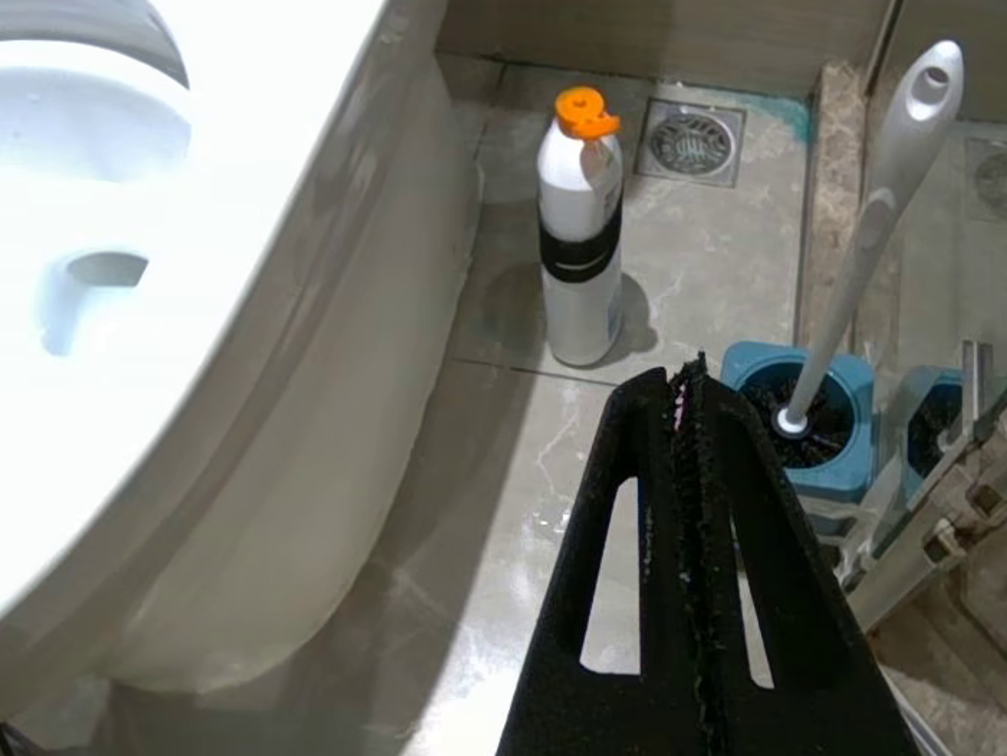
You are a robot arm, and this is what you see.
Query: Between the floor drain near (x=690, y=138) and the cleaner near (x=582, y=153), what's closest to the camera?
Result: the cleaner
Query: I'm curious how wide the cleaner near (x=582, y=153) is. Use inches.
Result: My estimate is 2.3 inches.
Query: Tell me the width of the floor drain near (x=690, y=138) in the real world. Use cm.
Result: Probably around 9.3 centimetres.
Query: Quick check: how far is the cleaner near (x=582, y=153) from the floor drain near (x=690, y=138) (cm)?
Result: Best guess: 36.0 centimetres.
